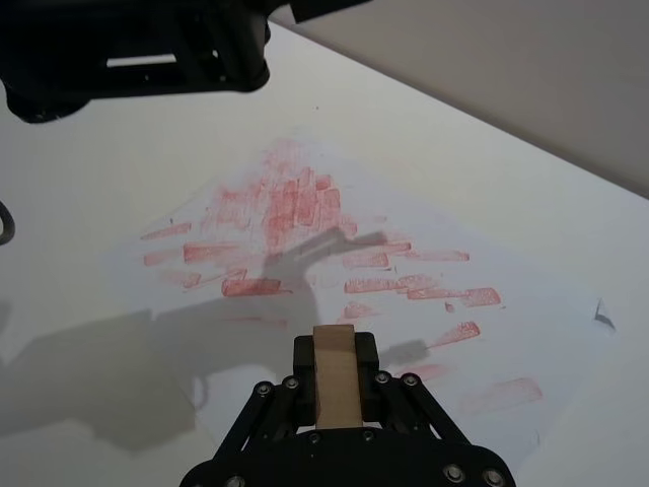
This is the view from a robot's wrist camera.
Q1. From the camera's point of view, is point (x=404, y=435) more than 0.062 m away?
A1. yes

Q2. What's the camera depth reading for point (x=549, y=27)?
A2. 0.269 m

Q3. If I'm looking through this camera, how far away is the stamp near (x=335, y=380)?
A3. 0.150 m

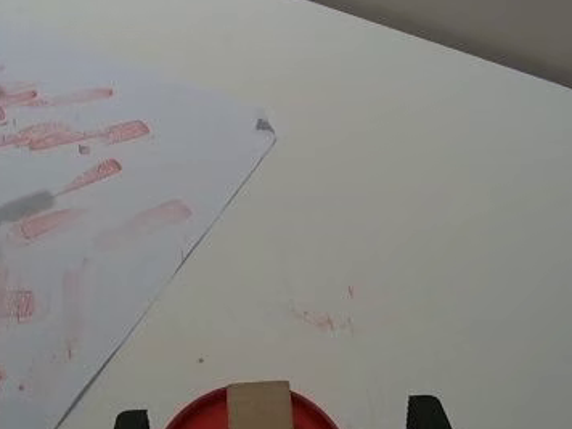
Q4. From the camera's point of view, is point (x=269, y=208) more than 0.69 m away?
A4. no

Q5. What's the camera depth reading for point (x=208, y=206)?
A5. 0.277 m

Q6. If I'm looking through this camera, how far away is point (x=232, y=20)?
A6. 0.364 m

